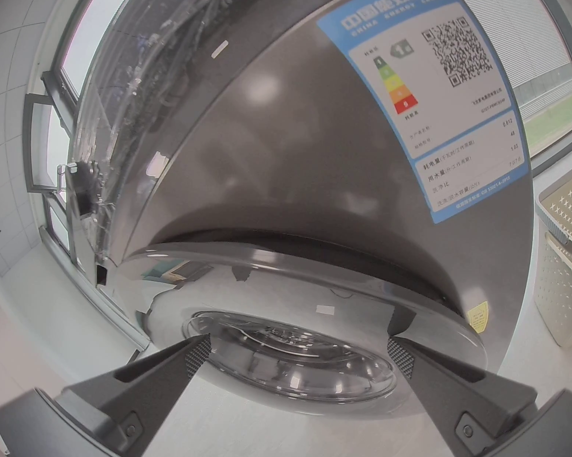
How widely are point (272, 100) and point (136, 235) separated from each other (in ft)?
0.490

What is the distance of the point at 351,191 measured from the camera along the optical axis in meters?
0.084

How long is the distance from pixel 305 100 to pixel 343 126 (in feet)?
0.062

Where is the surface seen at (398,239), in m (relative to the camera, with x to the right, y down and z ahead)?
(0.058, 0.005, 0.089)

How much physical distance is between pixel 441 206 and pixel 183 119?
133 mm

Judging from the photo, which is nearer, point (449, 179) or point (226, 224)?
point (449, 179)

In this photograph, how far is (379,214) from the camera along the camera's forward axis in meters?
0.086

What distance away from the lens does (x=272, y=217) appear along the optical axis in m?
0.101

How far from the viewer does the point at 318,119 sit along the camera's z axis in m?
0.073

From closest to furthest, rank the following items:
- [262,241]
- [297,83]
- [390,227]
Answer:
[297,83] → [390,227] → [262,241]

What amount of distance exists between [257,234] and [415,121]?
0.095 meters

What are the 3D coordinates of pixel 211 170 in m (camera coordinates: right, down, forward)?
(-0.039, -0.031, 0.095)

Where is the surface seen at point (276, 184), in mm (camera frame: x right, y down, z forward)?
(-5, -21, 92)

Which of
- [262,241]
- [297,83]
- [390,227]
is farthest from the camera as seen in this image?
[262,241]

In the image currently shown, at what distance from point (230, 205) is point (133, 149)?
0.238 ft

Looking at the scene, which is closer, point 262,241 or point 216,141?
point 216,141

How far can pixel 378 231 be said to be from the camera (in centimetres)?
9.1

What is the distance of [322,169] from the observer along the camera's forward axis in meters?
0.083

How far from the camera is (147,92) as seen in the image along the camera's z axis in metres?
0.076

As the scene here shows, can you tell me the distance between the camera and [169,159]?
0.096 m

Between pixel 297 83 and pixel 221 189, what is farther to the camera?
pixel 221 189

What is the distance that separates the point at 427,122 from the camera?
0.199ft

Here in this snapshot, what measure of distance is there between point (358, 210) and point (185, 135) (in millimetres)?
95
